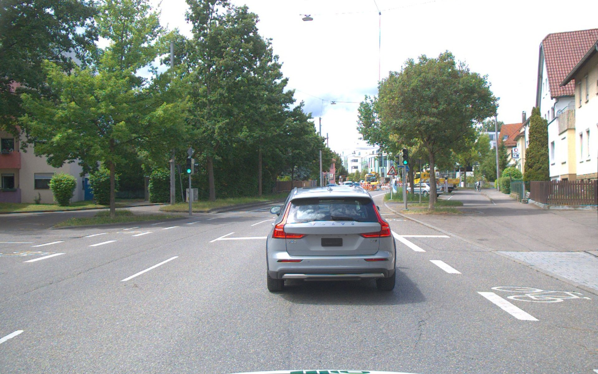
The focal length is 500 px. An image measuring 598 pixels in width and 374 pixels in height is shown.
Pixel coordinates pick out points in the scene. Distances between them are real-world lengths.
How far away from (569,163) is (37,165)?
127ft

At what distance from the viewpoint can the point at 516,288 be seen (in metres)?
7.66

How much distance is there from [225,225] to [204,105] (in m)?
22.0

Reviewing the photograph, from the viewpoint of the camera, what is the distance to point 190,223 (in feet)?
76.7

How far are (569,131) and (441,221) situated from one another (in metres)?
17.9

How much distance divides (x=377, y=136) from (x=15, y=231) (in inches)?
1030

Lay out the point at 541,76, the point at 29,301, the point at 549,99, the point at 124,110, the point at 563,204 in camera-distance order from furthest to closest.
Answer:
1. the point at 541,76
2. the point at 549,99
3. the point at 563,204
4. the point at 124,110
5. the point at 29,301

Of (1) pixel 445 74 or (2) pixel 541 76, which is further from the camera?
(2) pixel 541 76

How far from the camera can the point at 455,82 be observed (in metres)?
22.9

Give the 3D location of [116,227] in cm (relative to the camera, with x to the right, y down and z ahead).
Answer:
(-822, 184, 2207)

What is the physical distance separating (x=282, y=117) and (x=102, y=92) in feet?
89.1

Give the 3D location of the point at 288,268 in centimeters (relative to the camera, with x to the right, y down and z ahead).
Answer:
(-20, 103, 642)

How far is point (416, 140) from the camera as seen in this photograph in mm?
31208

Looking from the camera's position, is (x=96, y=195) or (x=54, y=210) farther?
(x=96, y=195)

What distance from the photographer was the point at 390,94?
23.6 m

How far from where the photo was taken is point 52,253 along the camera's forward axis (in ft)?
43.2

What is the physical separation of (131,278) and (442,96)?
17127 mm

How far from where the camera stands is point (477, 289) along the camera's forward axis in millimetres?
7456

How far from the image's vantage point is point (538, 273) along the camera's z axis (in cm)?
902

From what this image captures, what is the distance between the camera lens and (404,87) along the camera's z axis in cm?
2300

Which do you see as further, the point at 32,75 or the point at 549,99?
the point at 549,99

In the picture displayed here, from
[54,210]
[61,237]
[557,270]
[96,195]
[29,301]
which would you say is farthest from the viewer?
[96,195]

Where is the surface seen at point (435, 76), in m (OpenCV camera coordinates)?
(5.83, -4.55, 22.31)
